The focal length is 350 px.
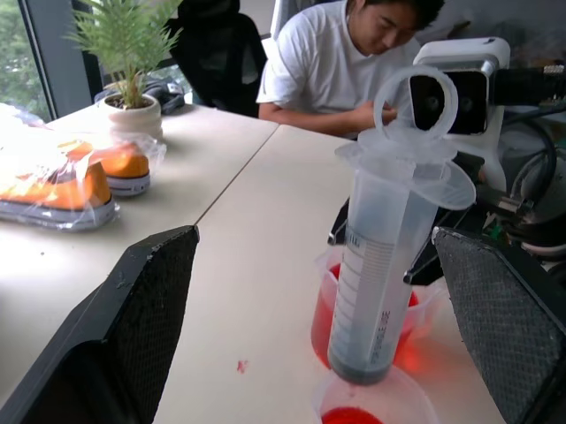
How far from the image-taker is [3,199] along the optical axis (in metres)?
0.397

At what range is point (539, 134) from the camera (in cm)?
24.5

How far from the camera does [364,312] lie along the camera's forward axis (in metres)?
0.194

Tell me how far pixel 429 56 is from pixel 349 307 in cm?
14.4

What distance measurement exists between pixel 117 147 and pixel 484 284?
0.450 m

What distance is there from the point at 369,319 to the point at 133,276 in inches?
6.17

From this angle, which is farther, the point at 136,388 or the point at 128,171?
the point at 128,171

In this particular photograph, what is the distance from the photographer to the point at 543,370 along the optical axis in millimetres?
60

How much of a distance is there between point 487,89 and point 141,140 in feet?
1.377

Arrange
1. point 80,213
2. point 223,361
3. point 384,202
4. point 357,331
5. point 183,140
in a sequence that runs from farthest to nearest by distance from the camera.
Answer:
point 183,140
point 80,213
point 223,361
point 357,331
point 384,202

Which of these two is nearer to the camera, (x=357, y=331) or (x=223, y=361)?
(x=357, y=331)

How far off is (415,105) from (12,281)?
1.276 ft

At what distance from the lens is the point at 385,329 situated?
0.653 feet

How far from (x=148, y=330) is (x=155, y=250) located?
17mm

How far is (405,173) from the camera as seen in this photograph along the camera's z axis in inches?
6.02

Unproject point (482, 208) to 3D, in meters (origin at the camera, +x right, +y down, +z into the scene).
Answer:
(0.099, -0.003, 0.171)

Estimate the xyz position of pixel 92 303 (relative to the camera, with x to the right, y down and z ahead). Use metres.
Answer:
(-0.035, 0.017, 0.063)

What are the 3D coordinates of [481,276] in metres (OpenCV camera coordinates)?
(0.046, 0.015, 0.079)

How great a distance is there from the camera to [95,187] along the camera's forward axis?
403 mm

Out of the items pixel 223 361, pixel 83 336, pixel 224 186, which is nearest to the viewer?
pixel 83 336

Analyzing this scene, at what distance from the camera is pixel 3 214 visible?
0.405 meters

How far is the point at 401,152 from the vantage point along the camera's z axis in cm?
16.2
